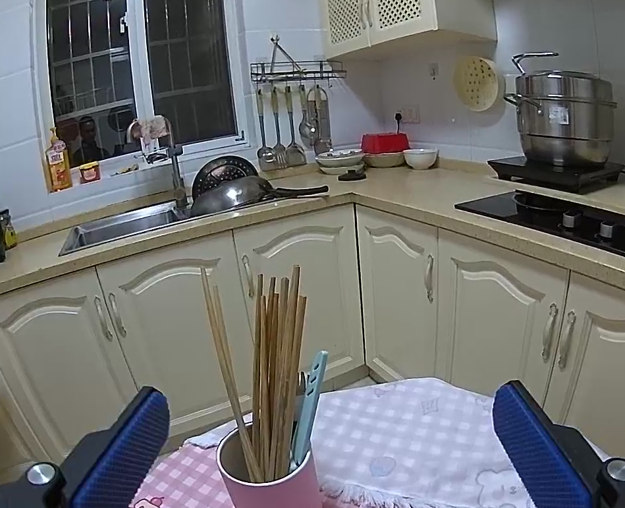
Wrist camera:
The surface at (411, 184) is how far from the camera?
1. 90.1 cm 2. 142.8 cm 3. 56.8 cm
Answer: 2.
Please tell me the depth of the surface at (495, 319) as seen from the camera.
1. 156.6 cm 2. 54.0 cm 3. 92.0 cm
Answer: 3.
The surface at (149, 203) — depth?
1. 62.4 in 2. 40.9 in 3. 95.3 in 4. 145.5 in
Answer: 1.
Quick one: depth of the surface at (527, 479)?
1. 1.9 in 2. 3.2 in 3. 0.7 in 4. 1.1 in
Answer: 2.
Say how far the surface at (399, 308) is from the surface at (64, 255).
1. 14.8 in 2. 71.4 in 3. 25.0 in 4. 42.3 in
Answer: 4.
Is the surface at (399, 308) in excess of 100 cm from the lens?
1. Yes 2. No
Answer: 1.
